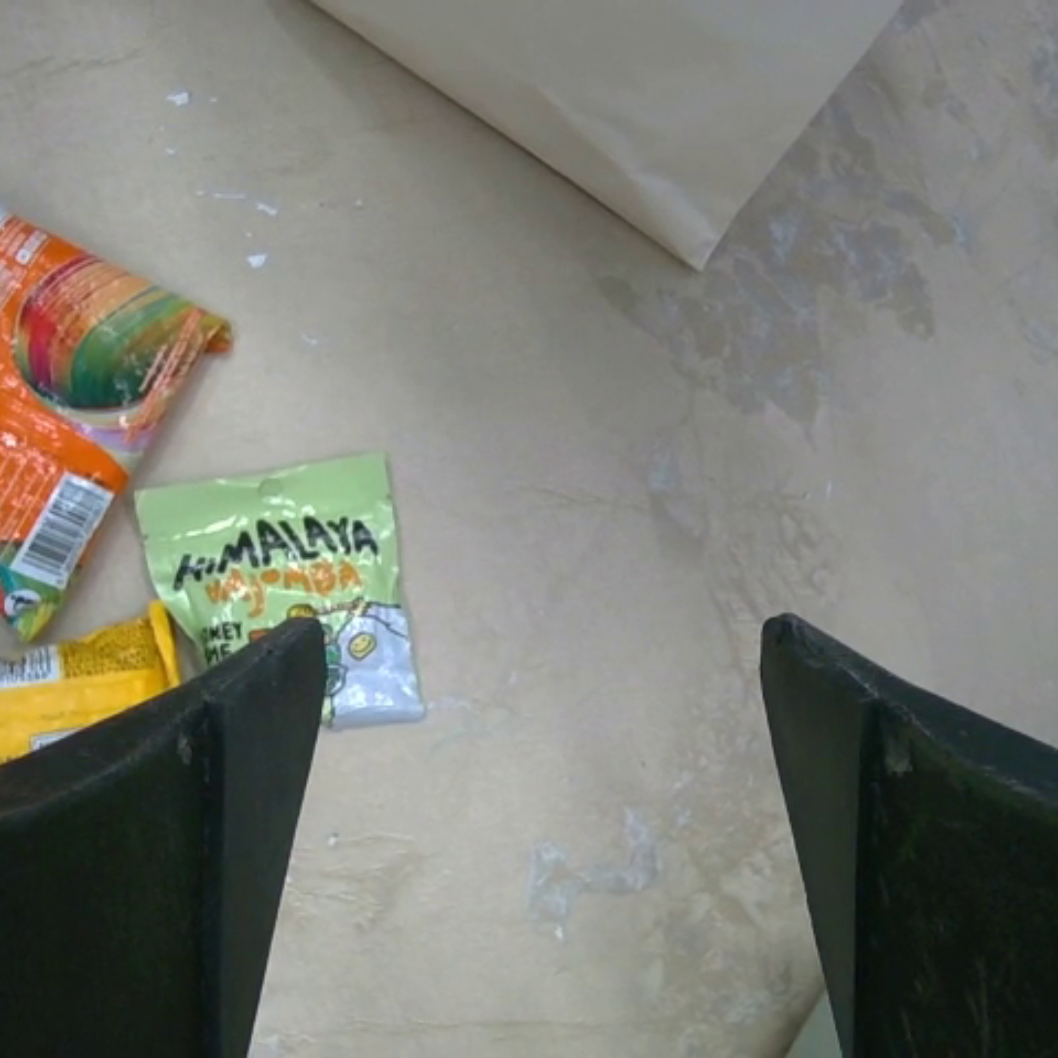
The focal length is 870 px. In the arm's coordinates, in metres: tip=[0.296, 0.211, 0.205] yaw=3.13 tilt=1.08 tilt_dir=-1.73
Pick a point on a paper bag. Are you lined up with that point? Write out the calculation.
Paper bag: pixel (646, 89)
Where the gripper would land if lowered straight down: (412, 660)
Offset right in the picture ≈ 0.068 m
Offset up in the picture ≈ 0.197 m
Picture right, in the arm's axes = (cos(yaw), sin(yaw)) = (cos(3.13), sin(3.13)) = (-1.000, 0.012)
Picture up, in the arm's axes = (-sin(yaw), cos(yaw)) = (-0.012, -1.000)
Move = offset right × picture right + offset up × picture up = 0.068 × (-1.000, 0.012) + 0.197 × (-0.012, -1.000) = (-0.070, -0.196) m
New position = tip + move = (0.296, 0.211) + (-0.070, -0.196) = (0.226, 0.015) m
Length of the move = √((-0.070)² + (-0.196)²) = 0.208 m
Lined up (within 0.02 m)? 0.208 ≥ 0.02, so no
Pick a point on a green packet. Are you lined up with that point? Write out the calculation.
Green packet: pixel (281, 580)
Where the gripper would land if lowered straight down: (412, 660)
Offset right in the picture ≈ -0.049 m
Offset up in the picture ≈ 0.028 m
Picture right, in the arm's axes = (cos(yaw), sin(yaw)) = (cos(3.13), sin(3.13)) = (-1.000, 0.012)
Picture up, in the arm's axes = (-sin(yaw), cos(yaw)) = (-0.012, -1.000)
Move = offset right × picture right + offset up × picture up = -0.049 × (-1.000, 0.012) + 0.028 × (-0.012, -1.000) = (0.049, -0.029) m
New position = tip + move = (0.296, 0.211) + (0.049, -0.029) = (0.345, 0.182) m
Length of the move = √(0.049² + (-0.029)²) = 0.057 m
Lined up (within 0.02 m)? 0.057 ≥ 0.02, so no
